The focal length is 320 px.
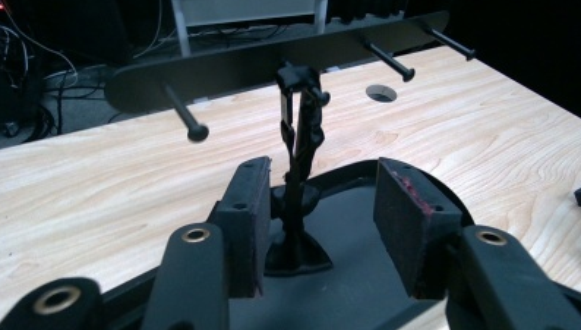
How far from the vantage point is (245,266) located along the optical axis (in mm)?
75

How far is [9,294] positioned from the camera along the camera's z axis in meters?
0.263

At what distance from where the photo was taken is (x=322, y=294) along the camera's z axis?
10.83 inches

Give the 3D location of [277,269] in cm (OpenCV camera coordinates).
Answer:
(-0.9, 6.9, 21.2)

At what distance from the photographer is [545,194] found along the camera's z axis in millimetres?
372

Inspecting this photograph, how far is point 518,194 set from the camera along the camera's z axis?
1.213 feet

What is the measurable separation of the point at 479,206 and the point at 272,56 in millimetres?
305

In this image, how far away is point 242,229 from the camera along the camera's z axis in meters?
0.073

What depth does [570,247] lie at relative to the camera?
32.3cm

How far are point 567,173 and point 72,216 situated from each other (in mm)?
578

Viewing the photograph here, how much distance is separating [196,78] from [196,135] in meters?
0.043

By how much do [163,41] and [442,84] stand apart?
1.711 metres

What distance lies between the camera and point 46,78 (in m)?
1.530

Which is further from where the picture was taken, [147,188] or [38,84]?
[38,84]

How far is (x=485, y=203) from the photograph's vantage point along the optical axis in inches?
14.08

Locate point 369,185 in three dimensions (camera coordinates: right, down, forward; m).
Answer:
(0.091, 0.024, 0.363)

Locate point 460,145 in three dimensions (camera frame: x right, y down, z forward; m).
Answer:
(0.229, -0.026, 0.425)

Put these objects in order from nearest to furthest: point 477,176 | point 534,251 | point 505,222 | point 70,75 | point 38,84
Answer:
point 534,251, point 505,222, point 477,176, point 38,84, point 70,75

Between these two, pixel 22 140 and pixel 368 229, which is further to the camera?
pixel 22 140

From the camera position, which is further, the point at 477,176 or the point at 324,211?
the point at 477,176

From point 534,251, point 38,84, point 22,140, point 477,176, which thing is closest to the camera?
point 534,251

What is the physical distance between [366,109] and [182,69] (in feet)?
1.182

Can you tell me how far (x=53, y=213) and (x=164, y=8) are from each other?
1.716 metres
